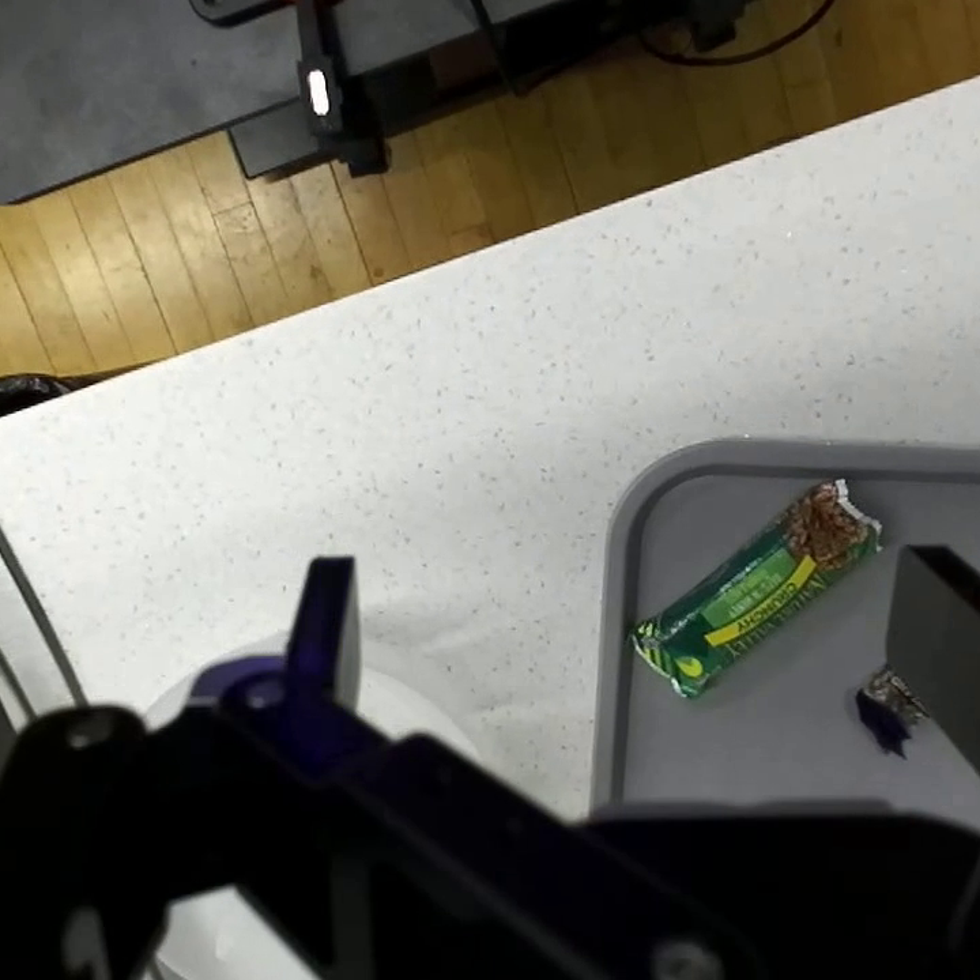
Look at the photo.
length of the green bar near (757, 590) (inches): 5.2
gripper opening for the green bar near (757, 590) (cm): 4.1
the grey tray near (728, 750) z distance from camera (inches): 21.7
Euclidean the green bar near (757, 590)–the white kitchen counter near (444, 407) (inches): 7.2
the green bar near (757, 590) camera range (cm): 50.1
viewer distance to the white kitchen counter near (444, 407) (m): 0.517
